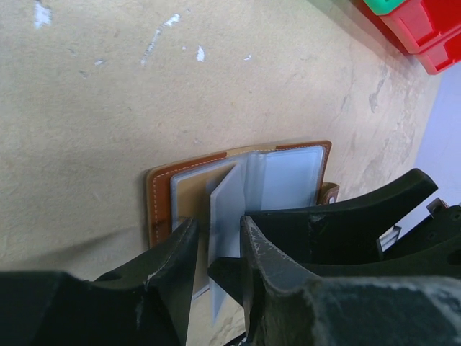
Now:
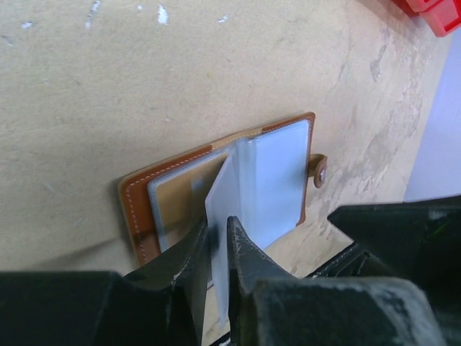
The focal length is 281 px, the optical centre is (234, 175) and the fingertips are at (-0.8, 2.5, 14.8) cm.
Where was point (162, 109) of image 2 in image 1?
[192, 132]
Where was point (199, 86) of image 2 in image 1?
[224, 114]
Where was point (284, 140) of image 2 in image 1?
[294, 162]
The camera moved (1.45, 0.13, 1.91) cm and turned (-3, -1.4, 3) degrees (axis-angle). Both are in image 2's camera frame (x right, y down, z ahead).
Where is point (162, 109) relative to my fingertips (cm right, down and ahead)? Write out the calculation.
Same point in image 1: (192, 132)
Lens distortion: small
Without the rotation = (192, 132) rotated by (3, 1.4, -3) degrees = (196, 119)
Disparity in x = 196 - 162 = 34 px
Pixels from centre = 196 - 234 = -38 px
Depth = (focal length · move right - pixels from centre · move ahead) / disparity = (281 · 1.45 - (-38) · 1.91) / 34 = (407.45 - (-72.58)) / 34 = 480.03 / 34 = 14.1 cm
Right of the camera = (x - centre x) · depth / focal length = (162 - 234) · 14.1 / 281 = -3.6 cm
Down from the camera = (y - centre y) · depth / focal length = (109 - 175) · 14.1 / 281 = -3.3 cm
Offset = (right, down, depth) - fingertips = (-3.6, -3.3, 14.1) - (-0.8, 2.5, 14.8) = (-2.8, -5.8, -0.7) cm
Would closing now pinch that exact spot? no
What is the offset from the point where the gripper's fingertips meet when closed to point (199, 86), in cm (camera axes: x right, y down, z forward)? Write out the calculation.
Same point in image 1: (224, 114)
Lens distortion: small
Without the rotation = (224, 114) rotated by (3, 1.4, -3) degrees = (227, 99)
Disparity in x = 227 - 199 = 28 px
Pixels from centre = 227 - 234 = -7 px
Depth = (focal length · move right - pixels from centre · move ahead) / disparity = (281 · 1.45 - (-7) · 1.91) / 28 = (407.45 - (-13.37)) / 28 = 420.82 / 28 = 15.0 cm
Right of the camera = (x - centre x) · depth / focal length = (199 - 234) · 15.0 / 281 = -1.9 cm
Down from the camera = (y - centre y) · depth / focal length = (86 - 175) · 15.0 / 281 = -4.8 cm
Offset = (right, down, depth) - fingertips = (-1.9, -4.8, 15.0) - (-0.8, 2.5, 14.8) = (-1.1, -7.3, 0.2) cm
Would closing now pinch that exact spot? no
